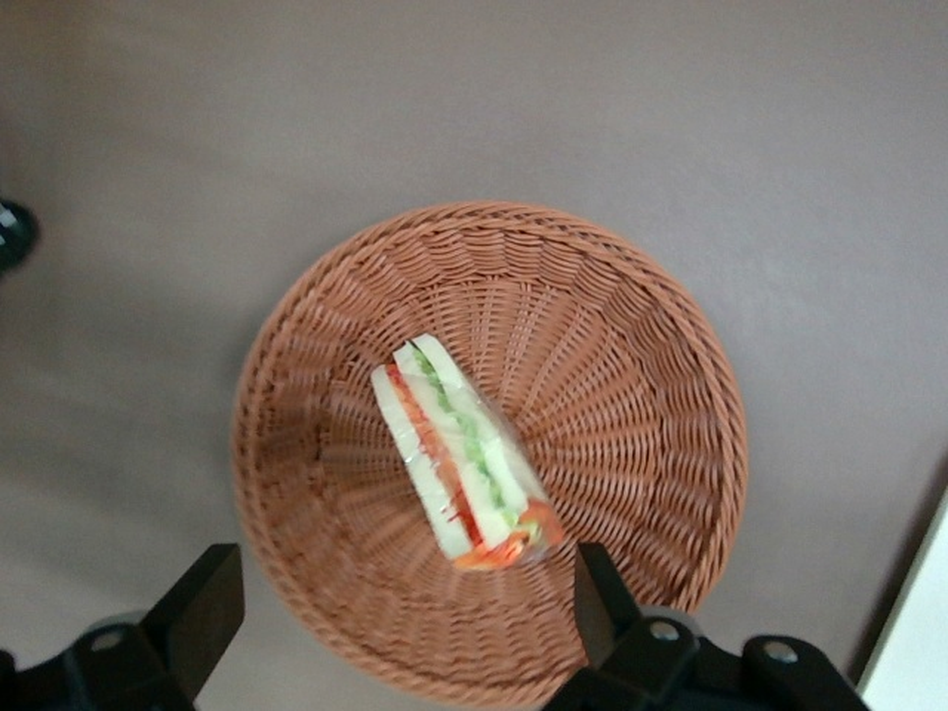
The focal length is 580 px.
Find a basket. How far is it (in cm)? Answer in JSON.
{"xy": [622, 357], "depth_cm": 35.2}
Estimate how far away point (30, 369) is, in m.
0.39
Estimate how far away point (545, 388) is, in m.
0.36
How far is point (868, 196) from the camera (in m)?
0.34
